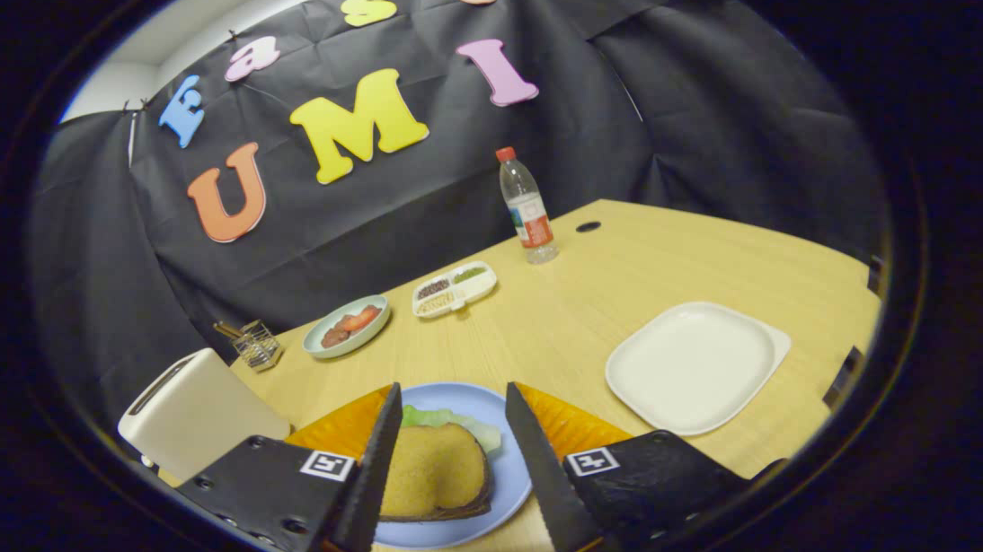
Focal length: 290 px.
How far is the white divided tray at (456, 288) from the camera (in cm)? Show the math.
True span ~ 17.0 cm
Edges: (412, 308), (495, 273)
Span in pixels = sqrt((495 - 412)**2 + (308 - 273)**2) = 90 px
Distance from the camera = focal length * true span / span in pixels = 290 * 17.0 / 90 = 54.8 cm
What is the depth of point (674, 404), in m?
0.145
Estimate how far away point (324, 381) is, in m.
0.384
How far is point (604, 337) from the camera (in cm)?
27.2
